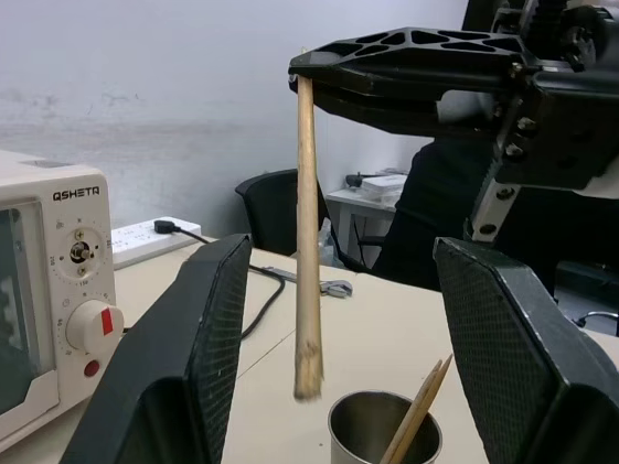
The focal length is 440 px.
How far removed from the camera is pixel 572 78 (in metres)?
0.120

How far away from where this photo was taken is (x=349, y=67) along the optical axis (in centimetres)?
13.1

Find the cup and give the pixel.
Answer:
(382, 442)

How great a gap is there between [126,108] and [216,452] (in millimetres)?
760

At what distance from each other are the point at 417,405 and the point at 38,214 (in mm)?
252

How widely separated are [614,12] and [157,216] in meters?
0.777

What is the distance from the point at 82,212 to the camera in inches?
11.13

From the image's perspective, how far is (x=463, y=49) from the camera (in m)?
0.132

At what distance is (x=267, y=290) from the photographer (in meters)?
0.620

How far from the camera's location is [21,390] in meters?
0.281

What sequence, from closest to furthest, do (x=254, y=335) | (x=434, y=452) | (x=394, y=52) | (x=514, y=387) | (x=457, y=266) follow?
(x=514, y=387) → (x=457, y=266) → (x=394, y=52) → (x=434, y=452) → (x=254, y=335)

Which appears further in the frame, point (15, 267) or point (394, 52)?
point (15, 267)

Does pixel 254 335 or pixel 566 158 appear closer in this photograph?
pixel 566 158

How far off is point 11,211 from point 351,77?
0.225 meters

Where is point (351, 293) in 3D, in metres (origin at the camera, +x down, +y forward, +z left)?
(0.090, 0.633, -0.060)

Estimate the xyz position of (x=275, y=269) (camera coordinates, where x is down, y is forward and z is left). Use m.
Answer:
(0.060, 0.700, 0.055)

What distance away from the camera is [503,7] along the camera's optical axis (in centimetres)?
16.2

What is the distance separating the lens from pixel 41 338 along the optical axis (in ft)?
0.941

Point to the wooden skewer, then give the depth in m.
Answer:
(306, 235), 0.093 m
